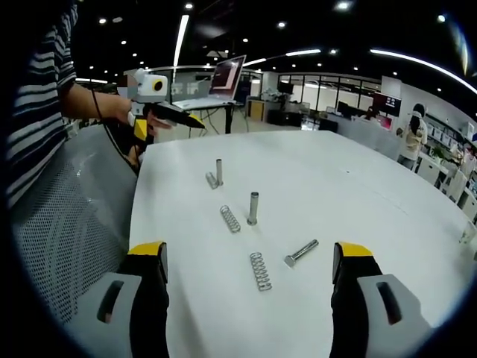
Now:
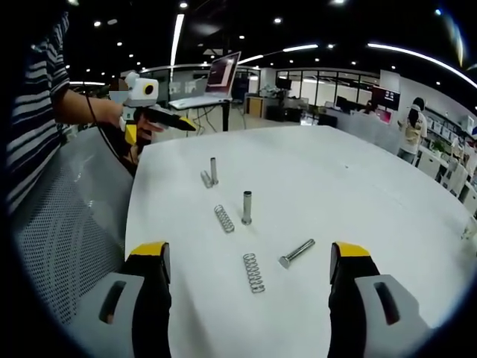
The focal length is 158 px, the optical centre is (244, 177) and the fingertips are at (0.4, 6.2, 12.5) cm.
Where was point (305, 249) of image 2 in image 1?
[309, 249]
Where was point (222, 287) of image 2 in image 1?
[229, 285]
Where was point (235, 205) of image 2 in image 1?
[241, 206]
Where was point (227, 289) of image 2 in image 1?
[234, 288]
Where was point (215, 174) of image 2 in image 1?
[220, 176]
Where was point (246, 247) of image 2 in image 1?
[252, 246]
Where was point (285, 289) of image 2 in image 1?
[289, 288]
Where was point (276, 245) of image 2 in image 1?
[280, 245]
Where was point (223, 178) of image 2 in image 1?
[228, 180]
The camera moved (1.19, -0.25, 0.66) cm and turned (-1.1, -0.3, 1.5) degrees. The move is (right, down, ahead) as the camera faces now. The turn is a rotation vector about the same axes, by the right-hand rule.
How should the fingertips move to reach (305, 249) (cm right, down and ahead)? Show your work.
In image 1: (309, 249)
Lens distortion: too large to triangulate
Depth by eye ≈ 19.3 cm
Right of the camera ≈ 8.5 cm
Down from the camera ≈ 10.0 cm
From the fingertips = (right, down, depth) − fingertips = (8.5, 10.0, 19.3) − (0.4, 6.2, 12.5) = (8.1, 3.8, 6.8) cm
Between the fingers? no
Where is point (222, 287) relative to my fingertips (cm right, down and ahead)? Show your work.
In image 1: (229, 285)
Lens distortion: too large to triangulate
Depth by eye ≈ 14.9 cm
Right of the camera ≈ -2.6 cm
Down from the camera ≈ 12.7 cm
From the fingertips = (right, down, depth) − fingertips = (-2.6, 12.7, 14.9) − (0.4, 6.2, 12.5) = (-3.0, 6.5, 2.4) cm
Between the fingers? no
